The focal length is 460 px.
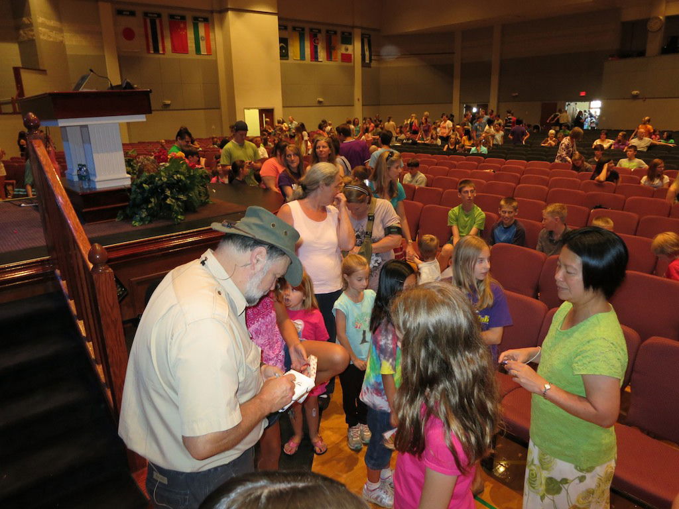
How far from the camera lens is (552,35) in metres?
20.9

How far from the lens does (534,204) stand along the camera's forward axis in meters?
6.45

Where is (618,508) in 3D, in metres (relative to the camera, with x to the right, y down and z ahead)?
(1.55, 1.40, 2.53)

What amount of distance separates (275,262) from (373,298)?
58.9 inches

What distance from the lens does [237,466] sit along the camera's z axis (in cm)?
166

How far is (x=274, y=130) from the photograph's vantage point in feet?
53.7

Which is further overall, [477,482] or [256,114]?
[256,114]

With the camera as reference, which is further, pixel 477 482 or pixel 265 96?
pixel 265 96

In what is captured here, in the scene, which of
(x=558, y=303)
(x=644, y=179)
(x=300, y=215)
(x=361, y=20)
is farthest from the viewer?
(x=361, y=20)

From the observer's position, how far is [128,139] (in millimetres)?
17094

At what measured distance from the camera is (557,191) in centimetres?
698

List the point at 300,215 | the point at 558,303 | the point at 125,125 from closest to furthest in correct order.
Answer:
1. the point at 300,215
2. the point at 558,303
3. the point at 125,125

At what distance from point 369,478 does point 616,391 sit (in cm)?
147

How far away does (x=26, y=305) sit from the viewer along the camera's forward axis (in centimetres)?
290

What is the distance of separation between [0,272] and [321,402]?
2.31 meters

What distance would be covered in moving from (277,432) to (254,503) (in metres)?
2.06

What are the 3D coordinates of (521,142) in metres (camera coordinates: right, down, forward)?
(6.39, -3.95, 16.05)

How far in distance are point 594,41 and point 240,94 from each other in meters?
15.3

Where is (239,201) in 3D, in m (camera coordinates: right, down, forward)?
(-0.93, -0.49, 4.23)

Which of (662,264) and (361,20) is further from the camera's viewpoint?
(361,20)

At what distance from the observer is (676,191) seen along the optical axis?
19.6 feet

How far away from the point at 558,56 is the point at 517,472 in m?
22.7

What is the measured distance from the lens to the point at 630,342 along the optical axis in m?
2.68
